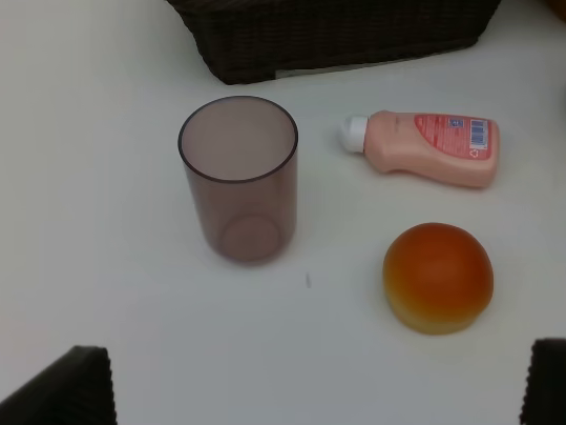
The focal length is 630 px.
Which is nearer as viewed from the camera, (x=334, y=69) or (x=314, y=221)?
(x=314, y=221)

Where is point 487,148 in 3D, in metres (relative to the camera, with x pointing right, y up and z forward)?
(0.142, 0.044, 0.439)

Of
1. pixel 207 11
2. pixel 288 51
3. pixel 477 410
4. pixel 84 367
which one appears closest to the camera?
pixel 84 367

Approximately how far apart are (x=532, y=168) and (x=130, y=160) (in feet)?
0.99

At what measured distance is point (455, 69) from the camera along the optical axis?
0.54 meters

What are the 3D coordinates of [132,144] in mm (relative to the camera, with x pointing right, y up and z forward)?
(-116, 52, 495)

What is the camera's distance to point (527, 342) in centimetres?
39.3

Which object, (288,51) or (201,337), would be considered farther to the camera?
(288,51)

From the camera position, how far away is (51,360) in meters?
0.39

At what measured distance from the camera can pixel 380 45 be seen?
523 millimetres

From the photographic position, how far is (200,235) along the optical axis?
0.45 meters

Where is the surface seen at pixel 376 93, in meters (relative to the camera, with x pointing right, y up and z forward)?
(0.077, 0.099, 0.525)

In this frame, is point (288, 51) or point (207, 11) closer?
point (207, 11)

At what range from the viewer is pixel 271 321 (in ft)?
1.33

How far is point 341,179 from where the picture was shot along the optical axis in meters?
0.47

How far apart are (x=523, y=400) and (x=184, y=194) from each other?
263 millimetres

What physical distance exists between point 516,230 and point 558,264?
3.5 cm

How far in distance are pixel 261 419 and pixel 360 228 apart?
14.8cm

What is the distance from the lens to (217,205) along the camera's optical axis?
0.36m

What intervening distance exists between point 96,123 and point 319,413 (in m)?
0.29

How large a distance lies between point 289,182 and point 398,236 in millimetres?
110

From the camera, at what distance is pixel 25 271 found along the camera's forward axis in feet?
1.41

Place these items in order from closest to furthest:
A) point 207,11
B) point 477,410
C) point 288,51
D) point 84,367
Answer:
point 84,367 → point 477,410 → point 207,11 → point 288,51
